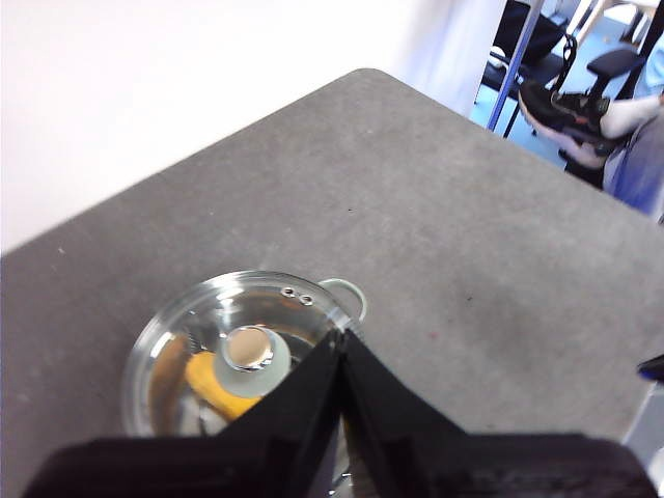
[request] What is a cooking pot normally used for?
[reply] It is used for heating and cooking food, such as soups or stews.
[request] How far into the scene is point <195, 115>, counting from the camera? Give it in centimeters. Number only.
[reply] 81.6
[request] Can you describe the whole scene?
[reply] A shiny metal pot with a yellow item in it sits on a grey tabletop beside a white wall. Dark gripper fingers reach in from the bottom of the view. In the upper right corner, a shoe and part of a dark chair can be seen beyond the table.
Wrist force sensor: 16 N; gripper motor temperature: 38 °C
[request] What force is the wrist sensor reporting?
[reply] 16 N
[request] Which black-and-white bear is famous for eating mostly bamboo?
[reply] The giant panda
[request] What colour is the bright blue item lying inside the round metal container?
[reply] Yellow
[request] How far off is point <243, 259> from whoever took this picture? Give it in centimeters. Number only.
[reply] 72.1
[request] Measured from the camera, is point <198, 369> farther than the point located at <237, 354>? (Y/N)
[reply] Y.
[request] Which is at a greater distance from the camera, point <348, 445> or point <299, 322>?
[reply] point <299, 322>
